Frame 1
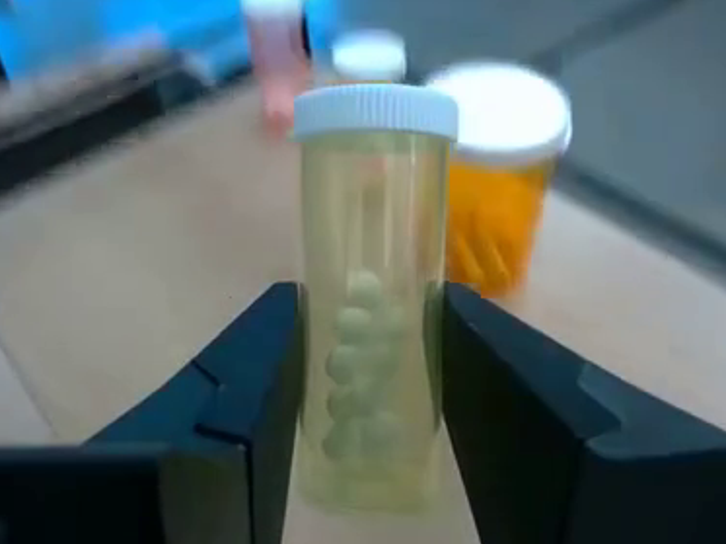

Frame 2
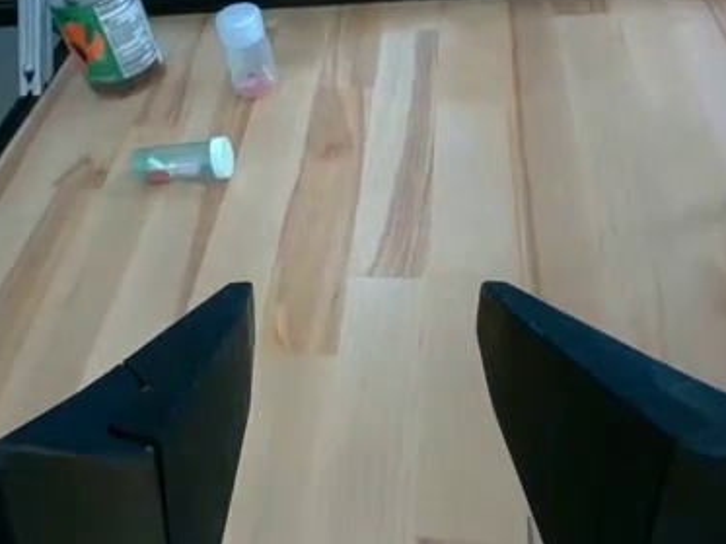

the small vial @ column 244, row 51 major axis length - 6 cm
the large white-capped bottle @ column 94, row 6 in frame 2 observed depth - 44 cm
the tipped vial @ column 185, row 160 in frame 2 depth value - 41 cm
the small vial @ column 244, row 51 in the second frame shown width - 3 cm
